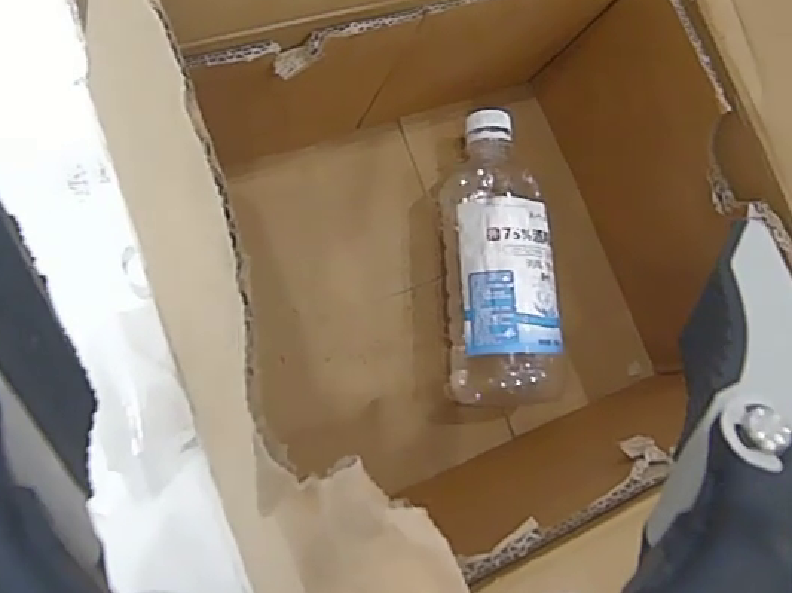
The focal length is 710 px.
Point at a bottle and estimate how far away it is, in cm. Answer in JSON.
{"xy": [502, 297], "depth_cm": 39.6}
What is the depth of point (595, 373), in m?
0.467
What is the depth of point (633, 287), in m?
0.476
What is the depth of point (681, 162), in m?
0.409
